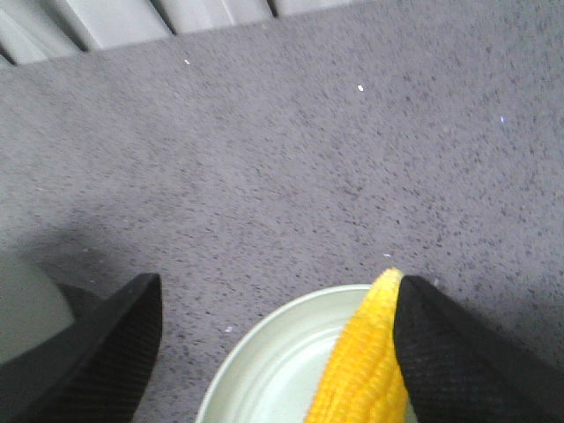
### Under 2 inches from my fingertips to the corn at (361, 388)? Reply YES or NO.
NO

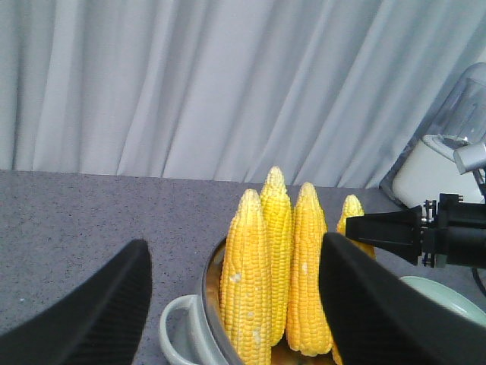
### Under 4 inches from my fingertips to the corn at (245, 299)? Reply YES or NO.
NO

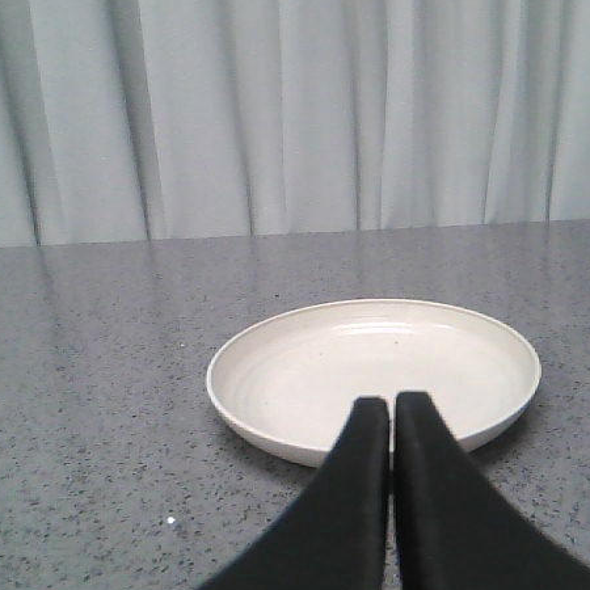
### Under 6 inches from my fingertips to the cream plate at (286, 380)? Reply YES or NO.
NO

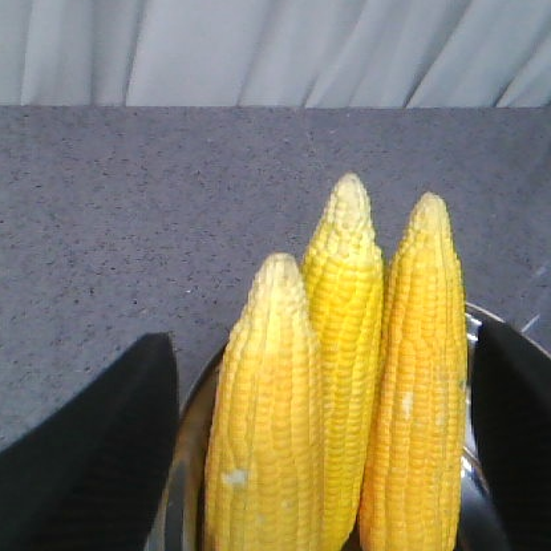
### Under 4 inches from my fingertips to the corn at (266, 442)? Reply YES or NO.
NO

